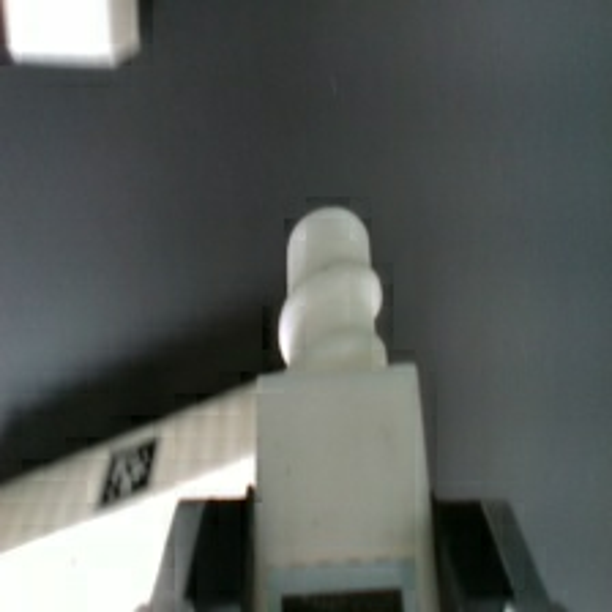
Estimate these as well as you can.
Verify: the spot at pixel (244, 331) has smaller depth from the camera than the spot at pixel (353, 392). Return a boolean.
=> false
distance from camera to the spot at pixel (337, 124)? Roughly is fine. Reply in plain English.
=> Roughly 0.18 meters from the viewpoint.
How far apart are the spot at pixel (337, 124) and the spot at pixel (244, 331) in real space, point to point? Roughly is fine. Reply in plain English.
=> They're about 0.07 meters apart.
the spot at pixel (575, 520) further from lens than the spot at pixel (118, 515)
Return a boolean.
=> true
